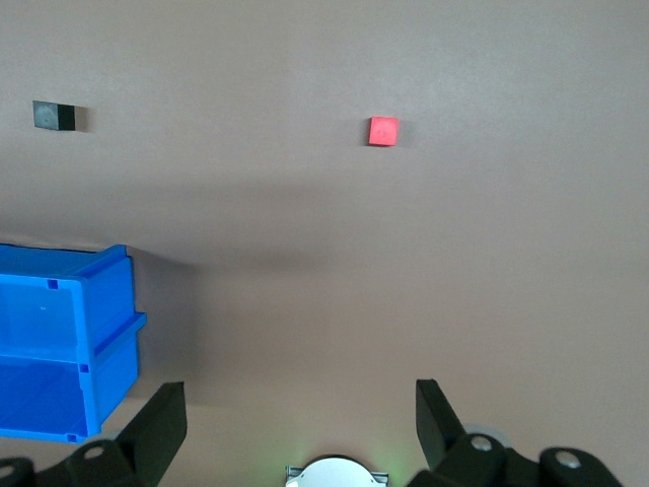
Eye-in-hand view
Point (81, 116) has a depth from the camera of 56 centimeters.
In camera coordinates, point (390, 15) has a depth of 50 centimeters.
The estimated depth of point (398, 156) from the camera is 55 centimeters.
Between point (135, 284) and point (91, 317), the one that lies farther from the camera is point (135, 284).
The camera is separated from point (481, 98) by 52 centimeters.
